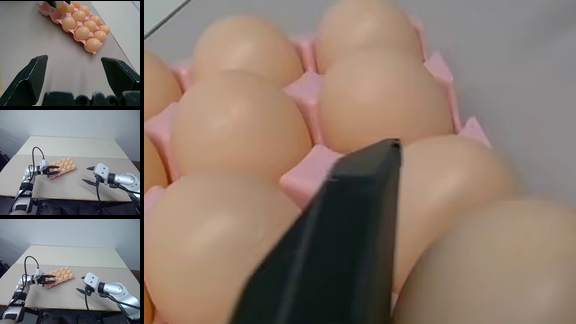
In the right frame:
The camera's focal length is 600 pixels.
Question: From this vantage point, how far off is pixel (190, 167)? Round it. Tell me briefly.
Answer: Roughly 17cm from the viewpoint.

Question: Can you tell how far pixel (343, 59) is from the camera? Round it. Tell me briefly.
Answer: Around 18cm.

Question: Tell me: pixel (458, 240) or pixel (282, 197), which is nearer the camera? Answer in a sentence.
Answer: Pixel (458, 240) is closer.

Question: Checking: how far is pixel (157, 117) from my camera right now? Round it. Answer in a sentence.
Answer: It's about 20cm away.

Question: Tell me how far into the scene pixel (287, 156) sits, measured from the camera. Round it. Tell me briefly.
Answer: Estimated at 17cm.

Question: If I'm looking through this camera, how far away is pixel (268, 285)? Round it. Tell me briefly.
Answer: Depth: 7cm.

